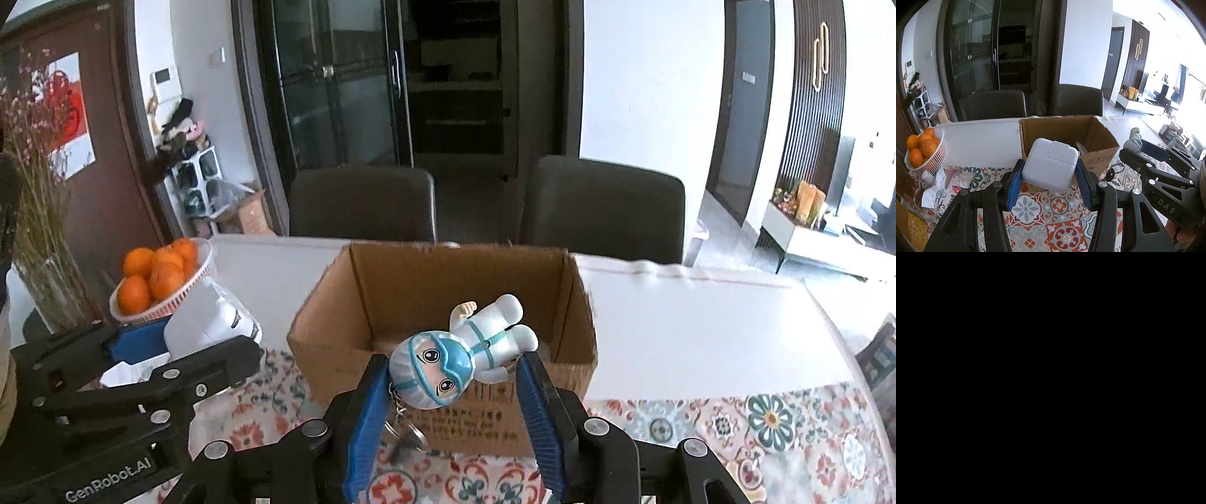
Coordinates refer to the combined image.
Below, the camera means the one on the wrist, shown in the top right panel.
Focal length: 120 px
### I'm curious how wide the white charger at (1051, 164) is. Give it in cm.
4.3

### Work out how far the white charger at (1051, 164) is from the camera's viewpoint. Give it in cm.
10.0

